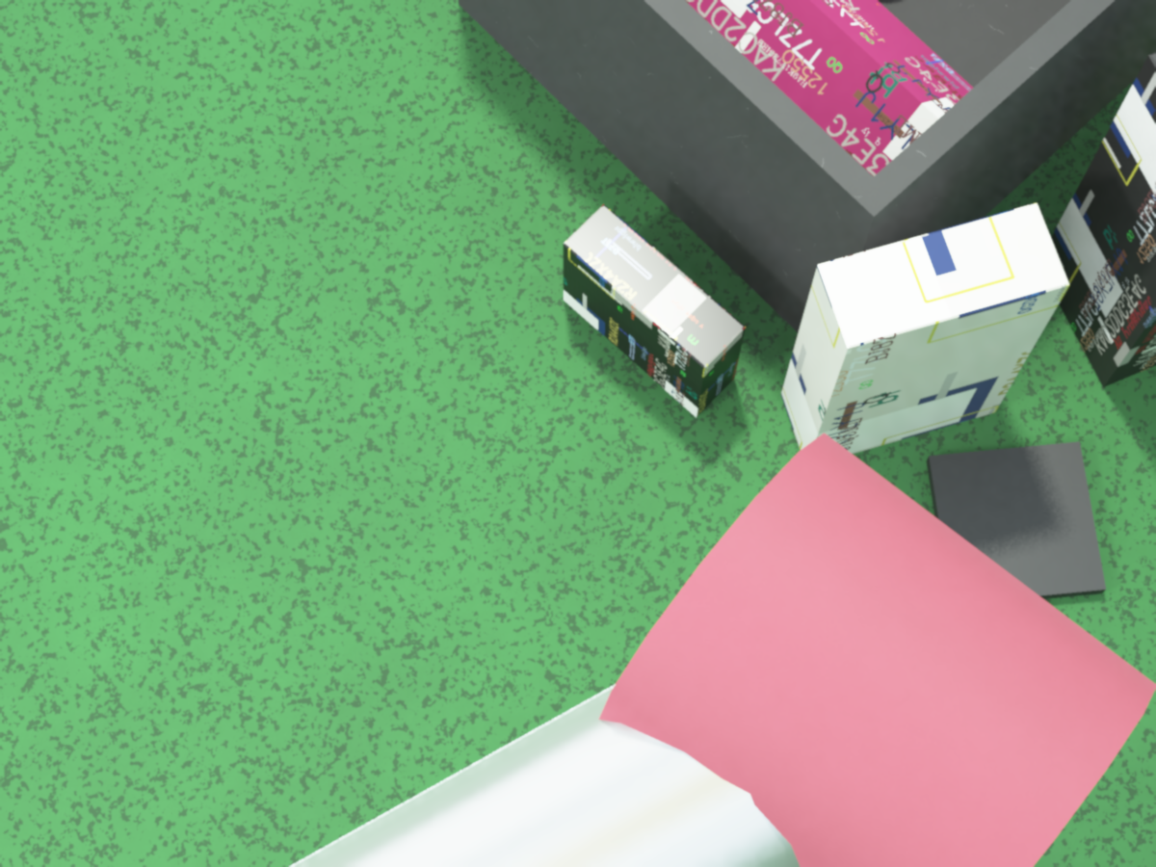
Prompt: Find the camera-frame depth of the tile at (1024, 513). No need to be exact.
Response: Depth: 997 mm.

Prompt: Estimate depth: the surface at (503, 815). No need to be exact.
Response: That's 444 mm.

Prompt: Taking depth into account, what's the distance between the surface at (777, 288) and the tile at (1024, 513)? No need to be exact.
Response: roughly 154 mm

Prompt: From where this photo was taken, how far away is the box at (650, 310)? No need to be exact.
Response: The depth is 961 mm.

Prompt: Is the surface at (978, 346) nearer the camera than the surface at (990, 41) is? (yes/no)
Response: Yes

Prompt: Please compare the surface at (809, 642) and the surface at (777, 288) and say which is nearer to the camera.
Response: The surface at (809, 642), I think.

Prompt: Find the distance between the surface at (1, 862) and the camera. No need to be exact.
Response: 955 mm.

